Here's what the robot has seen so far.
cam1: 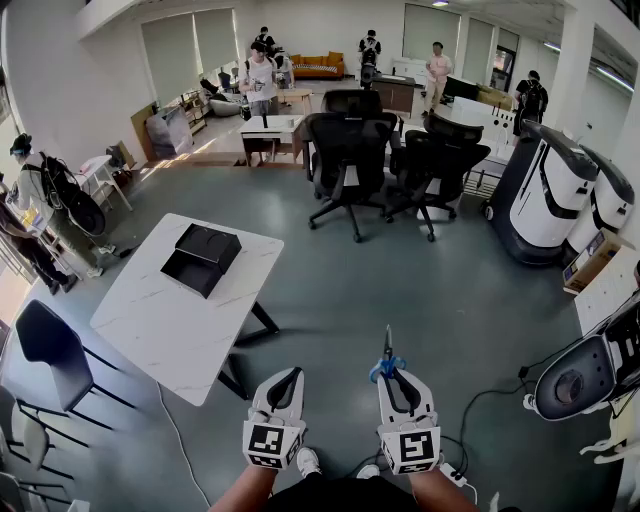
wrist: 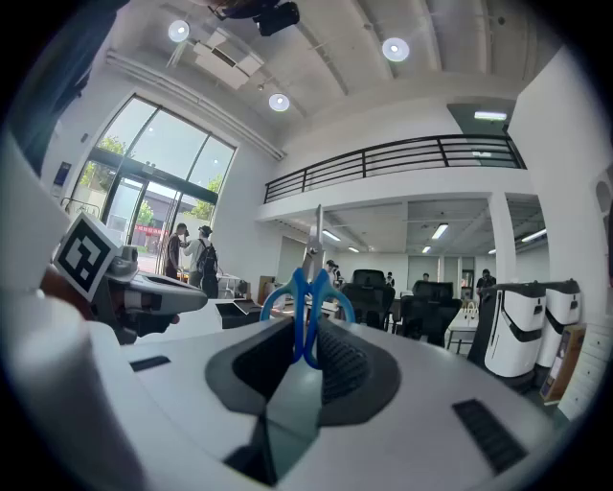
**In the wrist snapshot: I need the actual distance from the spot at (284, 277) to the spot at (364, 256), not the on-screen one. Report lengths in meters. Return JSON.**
{"value_m": 3.52}

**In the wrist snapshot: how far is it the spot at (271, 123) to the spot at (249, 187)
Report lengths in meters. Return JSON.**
{"value_m": 2.45}

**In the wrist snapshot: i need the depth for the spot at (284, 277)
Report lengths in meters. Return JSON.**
{"value_m": 5.21}

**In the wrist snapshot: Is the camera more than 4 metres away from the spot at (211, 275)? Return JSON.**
{"value": false}

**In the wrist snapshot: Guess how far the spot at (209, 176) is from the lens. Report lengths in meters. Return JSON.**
{"value_m": 3.13}

